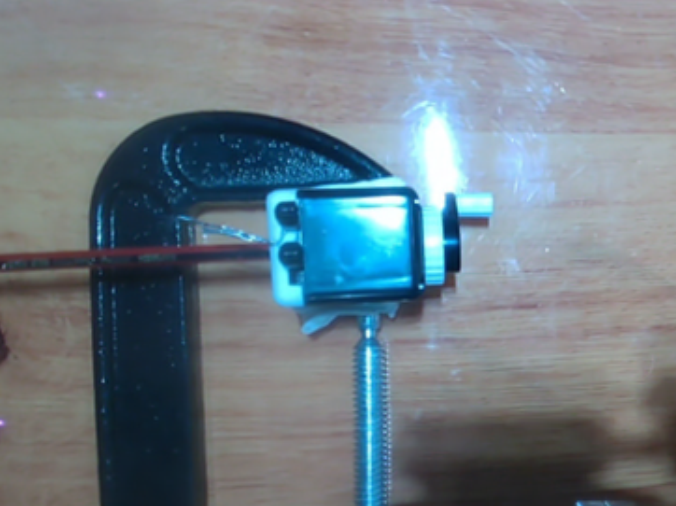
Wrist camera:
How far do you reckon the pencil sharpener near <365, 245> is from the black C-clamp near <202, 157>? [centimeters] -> 11 centimetres
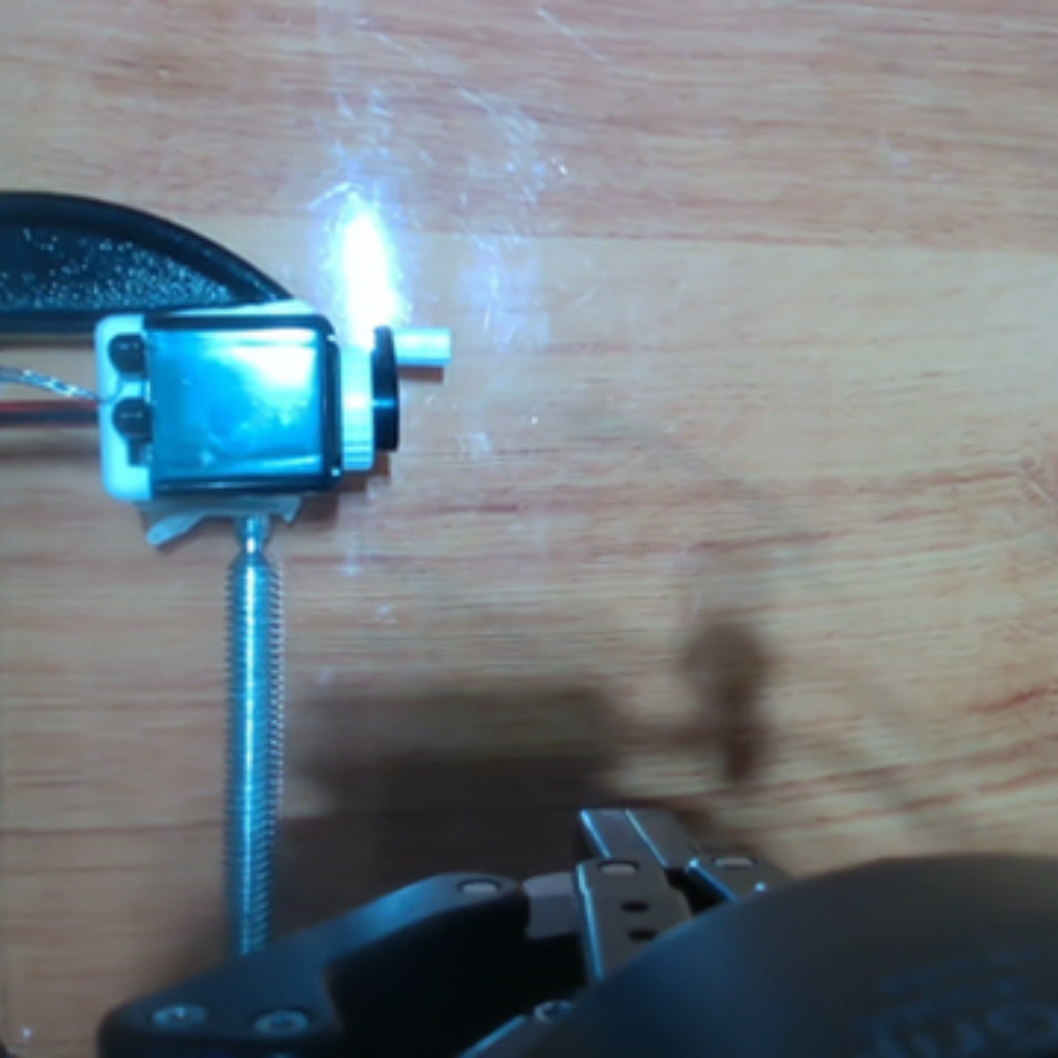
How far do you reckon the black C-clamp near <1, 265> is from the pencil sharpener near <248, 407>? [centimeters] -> 11 centimetres
